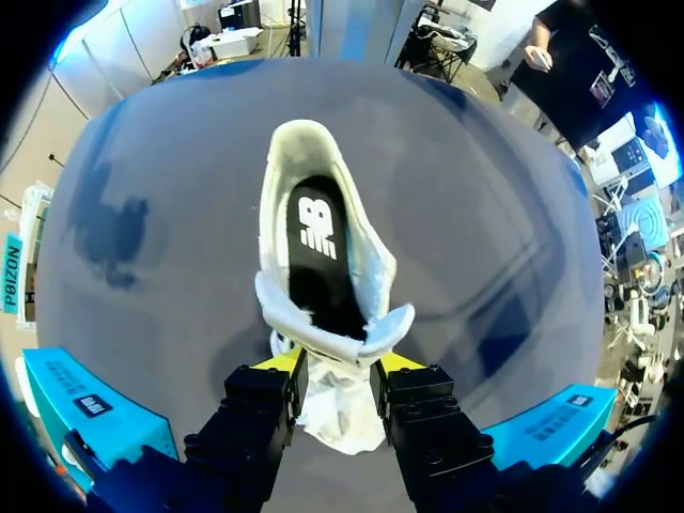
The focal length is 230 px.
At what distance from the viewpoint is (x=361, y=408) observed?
15.0 cm

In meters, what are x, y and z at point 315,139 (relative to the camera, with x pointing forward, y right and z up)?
(0.140, -0.017, 0.085)

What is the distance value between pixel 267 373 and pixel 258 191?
8.51 inches

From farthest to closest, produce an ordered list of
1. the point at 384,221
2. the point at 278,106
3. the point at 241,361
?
the point at 278,106
the point at 384,221
the point at 241,361

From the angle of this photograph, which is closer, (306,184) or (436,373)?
(436,373)

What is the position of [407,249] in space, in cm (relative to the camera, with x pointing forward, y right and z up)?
(24.9, 7.7, 1.4)

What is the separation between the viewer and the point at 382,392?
0.086 m

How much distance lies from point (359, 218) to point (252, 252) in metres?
0.137

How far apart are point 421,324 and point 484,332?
99 millimetres

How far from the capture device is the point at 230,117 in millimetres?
265

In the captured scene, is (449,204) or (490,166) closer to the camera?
(449,204)

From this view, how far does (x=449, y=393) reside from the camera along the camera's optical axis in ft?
0.242

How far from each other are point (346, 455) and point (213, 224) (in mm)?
318

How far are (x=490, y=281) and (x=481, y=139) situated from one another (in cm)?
25.9

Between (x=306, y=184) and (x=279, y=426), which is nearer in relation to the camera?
(x=279, y=426)

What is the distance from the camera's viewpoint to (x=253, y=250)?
9.16 inches

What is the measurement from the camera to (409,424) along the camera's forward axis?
2.39 inches

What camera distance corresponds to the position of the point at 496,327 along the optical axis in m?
0.241

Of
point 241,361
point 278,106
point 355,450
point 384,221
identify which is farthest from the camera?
point 278,106

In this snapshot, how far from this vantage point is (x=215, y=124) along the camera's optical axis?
261mm

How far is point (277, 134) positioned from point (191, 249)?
17.8 cm

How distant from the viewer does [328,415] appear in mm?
151

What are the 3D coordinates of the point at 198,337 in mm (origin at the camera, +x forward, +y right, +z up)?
(208, -159, -85)
